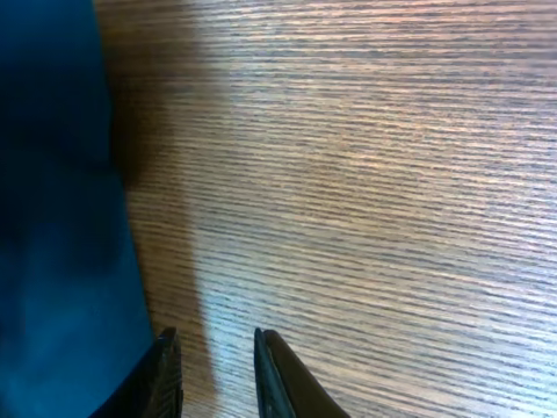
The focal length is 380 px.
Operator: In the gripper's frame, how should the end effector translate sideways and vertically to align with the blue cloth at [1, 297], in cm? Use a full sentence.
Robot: To line the gripper up with the blue cloth at [1, 297] in its own frame, it should move 9.4cm to the left and 2.8cm down.
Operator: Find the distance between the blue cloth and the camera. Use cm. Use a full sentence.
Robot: The camera is separated from the blue cloth by 15.6cm.
